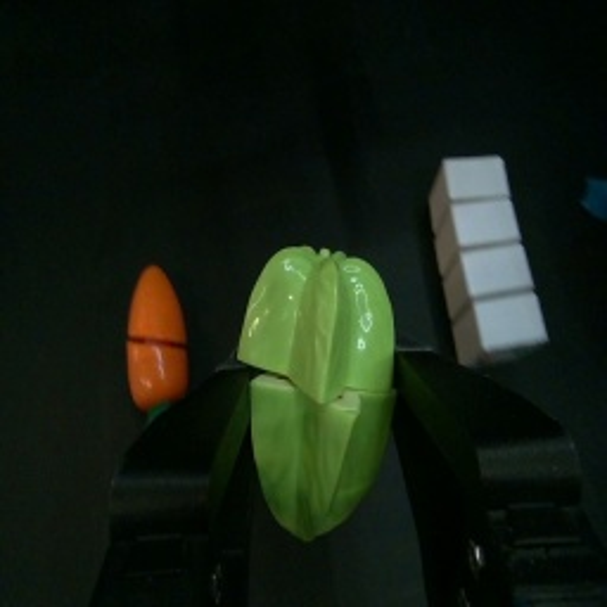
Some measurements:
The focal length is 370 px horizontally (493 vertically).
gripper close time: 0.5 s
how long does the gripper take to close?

0.5 s

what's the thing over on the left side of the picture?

It's an orange toy carrot with a cut line across it.

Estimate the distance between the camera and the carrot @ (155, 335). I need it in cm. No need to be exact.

21

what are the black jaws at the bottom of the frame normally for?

They're used to grip and hold objects so they can be picked up or moved.

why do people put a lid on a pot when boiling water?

The lid traps heat, so the water boils faster.

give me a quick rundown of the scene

A black gripper is around a shiny green toy fruit or vegetable that's split into two pieces. There's an orange carrot-shaped toy on the left and a row of white blocks on the right, all against a dark surface. A bit of something blue shows at the right edge.

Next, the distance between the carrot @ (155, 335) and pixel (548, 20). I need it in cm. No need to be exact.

36

